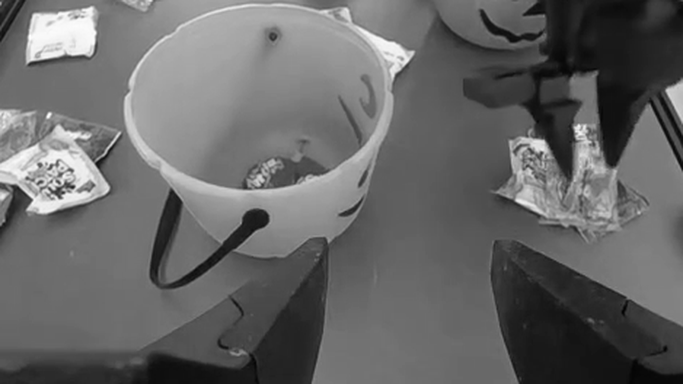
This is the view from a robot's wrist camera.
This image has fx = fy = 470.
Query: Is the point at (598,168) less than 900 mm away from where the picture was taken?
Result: Yes.
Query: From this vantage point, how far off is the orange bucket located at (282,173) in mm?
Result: 401 mm.
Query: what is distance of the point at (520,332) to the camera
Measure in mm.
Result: 89 mm.
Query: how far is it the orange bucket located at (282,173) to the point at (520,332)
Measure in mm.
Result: 327 mm.
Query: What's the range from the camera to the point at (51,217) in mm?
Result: 415 mm.
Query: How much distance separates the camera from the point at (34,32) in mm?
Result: 538 mm.
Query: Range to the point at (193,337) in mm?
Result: 63 mm.
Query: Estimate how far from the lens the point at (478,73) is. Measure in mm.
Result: 329 mm.
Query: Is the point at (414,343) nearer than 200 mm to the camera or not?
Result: No.
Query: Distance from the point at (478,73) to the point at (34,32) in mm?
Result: 505 mm.
